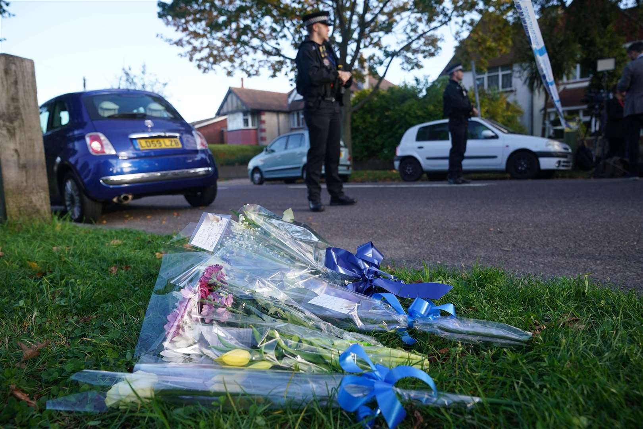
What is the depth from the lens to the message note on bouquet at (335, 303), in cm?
193.4
